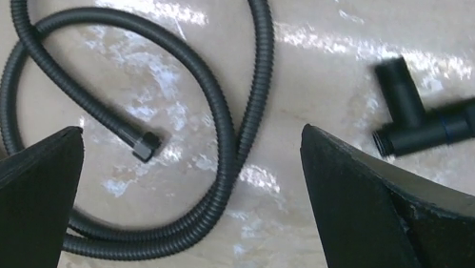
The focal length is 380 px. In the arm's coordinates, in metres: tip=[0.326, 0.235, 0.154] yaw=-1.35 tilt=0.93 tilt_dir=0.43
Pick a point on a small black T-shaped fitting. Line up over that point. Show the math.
Small black T-shaped fitting: pixel (416, 129)
Going straight down, the gripper lands at: (241, 118)
Offset right in the picture ≈ 0.111 m
Offset up in the picture ≈ -0.006 m
Picture right, in the arm's axes = (cos(yaw), sin(yaw)) = (cos(-1.35), sin(-1.35)) = (0.219, -0.976)
Picture up, in the arm's axes = (-sin(yaw), cos(yaw)) = (0.976, 0.219)
Move = offset right · picture right + offset up · picture up = 0.111 · (0.219, -0.976) + (-0.006) · (0.976, 0.219) = (0.018, -0.110) m
Target = tip + move = (0.326, 0.235) + (0.018, -0.110) = (0.344, 0.125) m
Distance to move = √(0.018² + (-0.110)²) = 0.111 m
Lined up to begin with (within 0.02 m)? 0.111 ≥ 0.02, so no
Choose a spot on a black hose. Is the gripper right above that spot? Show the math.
Black hose: pixel (103, 241)
Going straight down, the gripper lands at: (241, 118)
Offset right in the picture ≈ -0.109 m
Offset up in the picture ≈ -0.099 m
Picture right, in the arm's axes = (cos(yaw), sin(yaw)) = (cos(-1.35), sin(-1.35)) = (0.219, -0.976)
Picture up, in the arm's axes = (-sin(yaw), cos(yaw)) = (0.976, 0.219)
Move = offset right · picture right + offset up · picture up = -0.109 · (0.219, -0.976) + (-0.099) · (0.976, 0.219) = (-0.120, 0.085) m
Target = tip + move = (0.326, 0.235) + (-0.120, 0.085) = (0.206, 0.320) m
Distance to move = √((-0.120)² + 0.085²) = 0.147 m
Lined up (within 0.02 m)? 0.147 ≥ 0.02, so no
